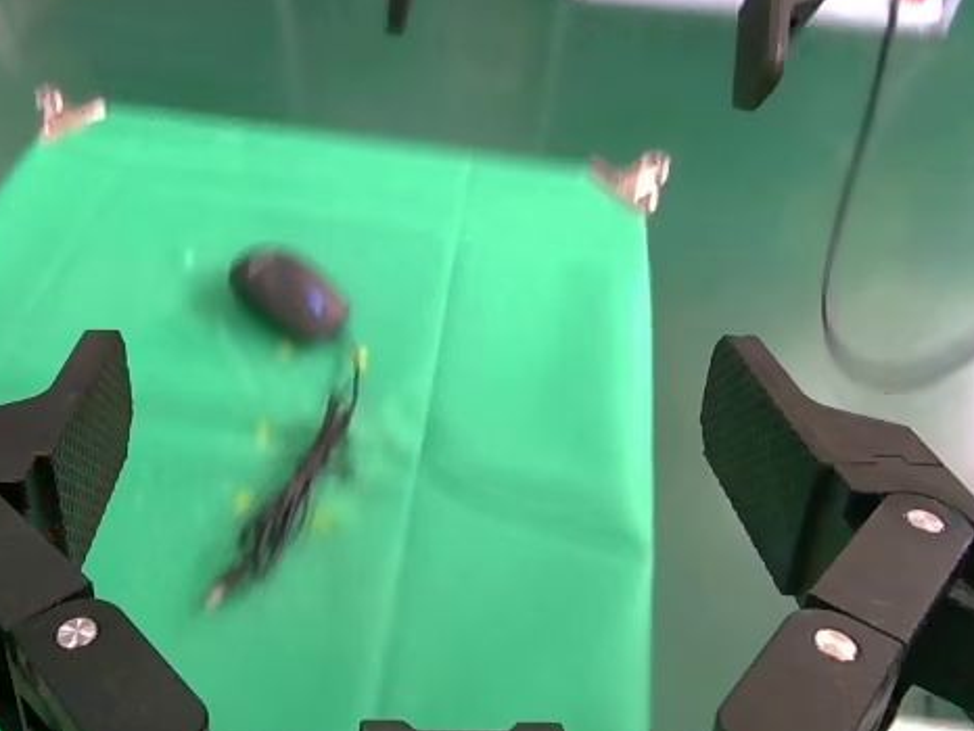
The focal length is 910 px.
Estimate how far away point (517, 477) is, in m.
0.581
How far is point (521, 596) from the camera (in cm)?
52.9
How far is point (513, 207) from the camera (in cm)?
74.0
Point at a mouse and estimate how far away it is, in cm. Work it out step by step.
Position in the image: (287, 295)
Endpoints: (241, 258), (340, 331)
Size in the image = √((340 − 241)² + (331 − 258)²) = 123 px
True size ≈ 9.0 cm
Distance = focal length × true size ÷ size in the image = 910 × 9.0 ÷ 123 = 66.6 cm
